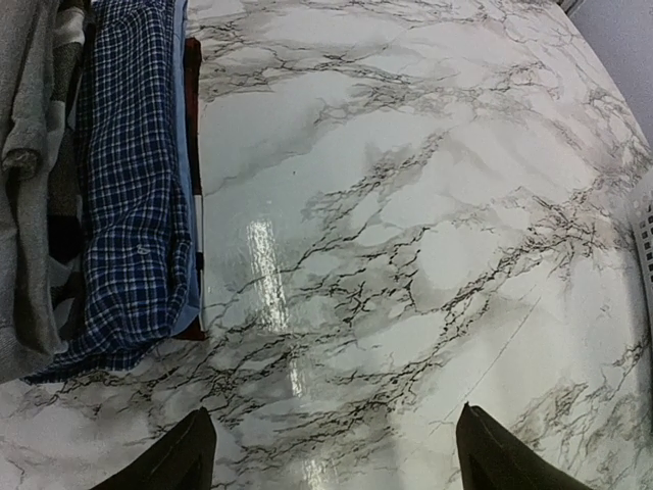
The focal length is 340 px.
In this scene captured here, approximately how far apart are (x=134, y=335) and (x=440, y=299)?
16.7 centimetres

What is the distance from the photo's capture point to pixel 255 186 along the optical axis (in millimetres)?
202

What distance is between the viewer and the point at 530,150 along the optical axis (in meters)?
0.25

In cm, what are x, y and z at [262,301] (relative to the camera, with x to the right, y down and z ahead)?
(-3.8, 2.7, 18.4)

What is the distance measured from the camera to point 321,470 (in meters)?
0.16

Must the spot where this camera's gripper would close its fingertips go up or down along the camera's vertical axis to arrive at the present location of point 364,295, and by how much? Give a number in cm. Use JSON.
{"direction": "up", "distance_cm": 2.8}

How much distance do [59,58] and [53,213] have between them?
0.227 ft

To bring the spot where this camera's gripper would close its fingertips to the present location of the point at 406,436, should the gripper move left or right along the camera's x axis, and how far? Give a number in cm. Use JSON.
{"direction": "right", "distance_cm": 4.1}

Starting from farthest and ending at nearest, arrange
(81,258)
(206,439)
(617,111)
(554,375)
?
(617,111)
(554,375)
(81,258)
(206,439)

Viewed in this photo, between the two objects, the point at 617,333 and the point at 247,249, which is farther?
the point at 617,333

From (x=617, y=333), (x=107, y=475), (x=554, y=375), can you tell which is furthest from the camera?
(x=617, y=333)

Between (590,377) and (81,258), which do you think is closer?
(81,258)

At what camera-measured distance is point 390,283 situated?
0.20 m

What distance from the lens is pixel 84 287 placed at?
107 millimetres

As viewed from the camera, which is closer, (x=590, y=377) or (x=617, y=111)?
(x=590, y=377)

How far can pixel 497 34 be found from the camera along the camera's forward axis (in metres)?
0.30

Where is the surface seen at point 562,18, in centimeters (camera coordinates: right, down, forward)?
(35.4, -35.9, 36.4)

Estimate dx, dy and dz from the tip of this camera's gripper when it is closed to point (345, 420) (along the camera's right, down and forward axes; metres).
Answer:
(0.006, 0.039, 0.081)

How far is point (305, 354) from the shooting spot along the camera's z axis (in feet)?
0.59

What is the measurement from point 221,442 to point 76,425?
0.09 metres

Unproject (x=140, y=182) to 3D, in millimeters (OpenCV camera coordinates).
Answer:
(-82, -30, 130)

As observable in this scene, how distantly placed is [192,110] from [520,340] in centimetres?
27.2

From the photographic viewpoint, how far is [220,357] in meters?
0.17

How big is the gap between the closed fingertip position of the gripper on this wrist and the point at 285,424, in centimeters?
8.9

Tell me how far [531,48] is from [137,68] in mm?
398

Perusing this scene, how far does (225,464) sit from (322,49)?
295 mm

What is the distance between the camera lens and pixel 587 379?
205 mm
